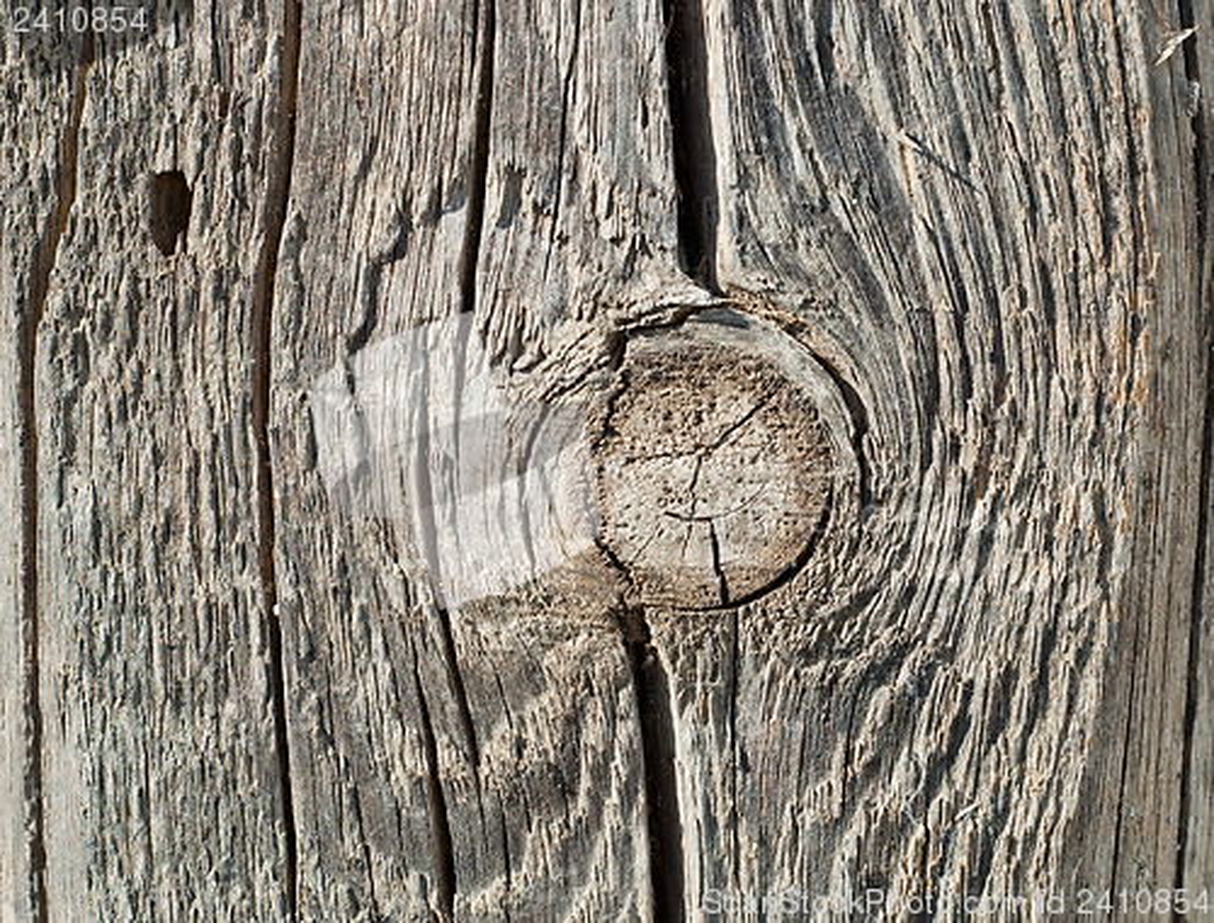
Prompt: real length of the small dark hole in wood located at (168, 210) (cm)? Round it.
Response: Looks like 1 centimetre.

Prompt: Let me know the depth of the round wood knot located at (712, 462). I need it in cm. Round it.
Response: Depth: 19 centimetres.

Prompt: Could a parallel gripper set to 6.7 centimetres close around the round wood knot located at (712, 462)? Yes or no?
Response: Yes.

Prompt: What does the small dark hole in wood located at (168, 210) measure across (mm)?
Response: Around 4 millimetres across.

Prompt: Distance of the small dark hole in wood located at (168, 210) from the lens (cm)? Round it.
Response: Its depth is about 20 centimetres.

